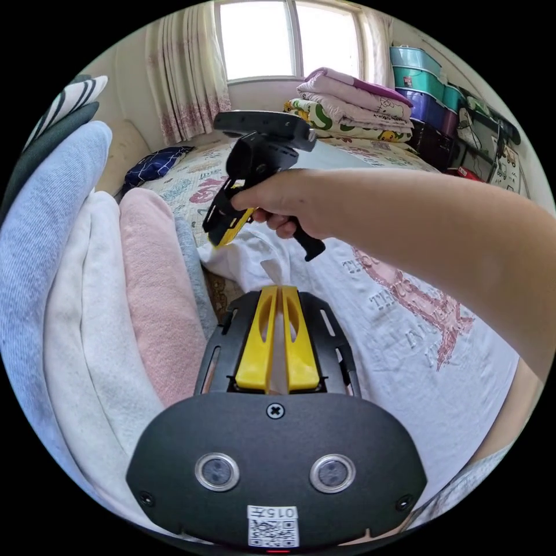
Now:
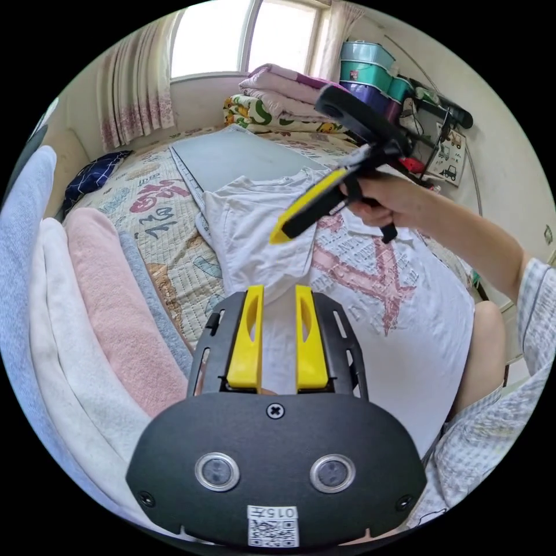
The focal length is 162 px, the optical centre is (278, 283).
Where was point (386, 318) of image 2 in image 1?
[442, 350]
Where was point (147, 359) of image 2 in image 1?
[179, 346]
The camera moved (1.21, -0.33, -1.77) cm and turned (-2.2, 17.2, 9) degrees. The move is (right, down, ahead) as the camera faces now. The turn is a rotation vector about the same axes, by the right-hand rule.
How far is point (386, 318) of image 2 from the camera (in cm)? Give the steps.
Match in image 1: (442, 350)
Lens distortion: too large to triangulate
Estimated depth ~ 24.9 cm
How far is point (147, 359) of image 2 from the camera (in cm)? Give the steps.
Match in image 1: (179, 346)
Lens distortion: too large to triangulate
Estimated depth ~ 9.0 cm
